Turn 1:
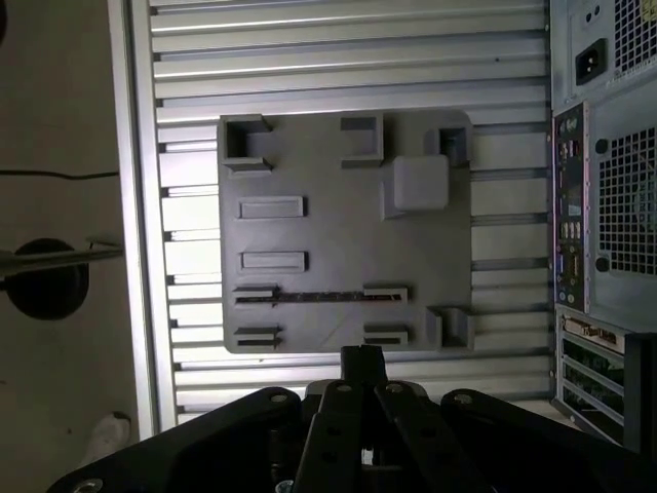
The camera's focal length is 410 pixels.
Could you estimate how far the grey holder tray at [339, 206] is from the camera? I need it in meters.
0.348 m
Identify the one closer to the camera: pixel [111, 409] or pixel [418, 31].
pixel [418, 31]
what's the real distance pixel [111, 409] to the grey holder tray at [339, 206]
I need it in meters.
1.190 m
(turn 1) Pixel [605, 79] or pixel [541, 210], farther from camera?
pixel [541, 210]
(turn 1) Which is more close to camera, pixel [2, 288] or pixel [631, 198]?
pixel [631, 198]
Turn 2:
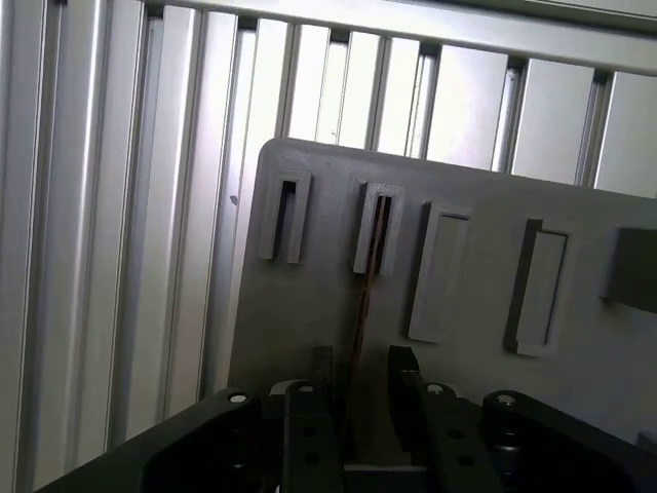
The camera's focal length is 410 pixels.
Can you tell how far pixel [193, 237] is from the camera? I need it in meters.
0.179 m
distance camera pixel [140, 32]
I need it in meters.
0.170 m
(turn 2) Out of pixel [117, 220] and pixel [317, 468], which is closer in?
pixel [317, 468]
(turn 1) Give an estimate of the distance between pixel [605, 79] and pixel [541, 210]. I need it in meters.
0.108 m
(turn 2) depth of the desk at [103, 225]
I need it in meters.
0.178 m
